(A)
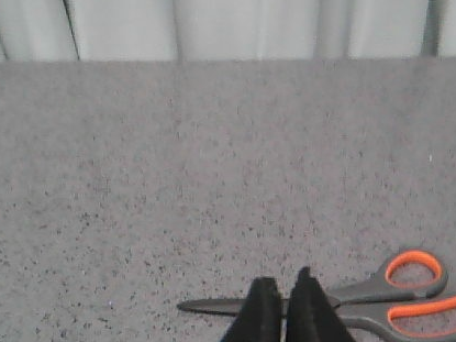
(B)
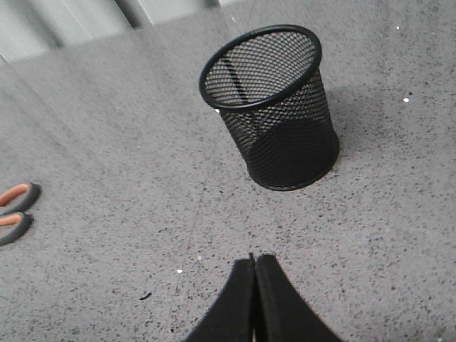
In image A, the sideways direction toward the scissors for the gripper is right.
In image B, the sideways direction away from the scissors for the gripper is right.
